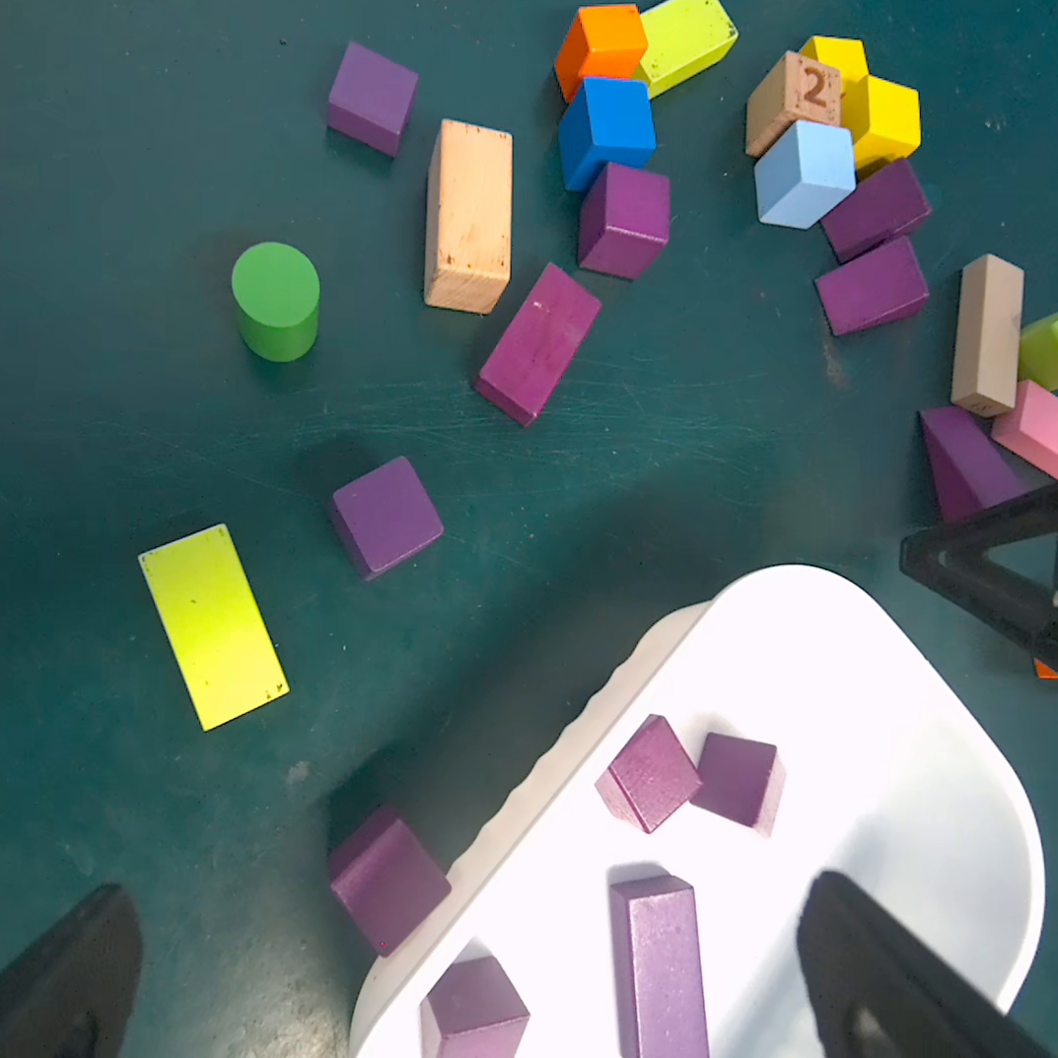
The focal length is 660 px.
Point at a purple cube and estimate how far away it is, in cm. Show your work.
Location: (372, 99)
Edges: (357, 139), (386, 59)
Span in the image = sqrt((386 - 357)^2 + (139 - 59)^2) = 85 px
True span ≈ 3.2 cm
Depth = focal length * true span / span in the image = 660 * 3.2 / 85 = 24.8 cm
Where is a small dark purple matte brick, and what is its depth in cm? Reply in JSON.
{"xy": [391, 887], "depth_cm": 21.2}
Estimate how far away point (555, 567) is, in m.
0.27
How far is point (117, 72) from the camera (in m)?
0.26
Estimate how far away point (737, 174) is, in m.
0.32
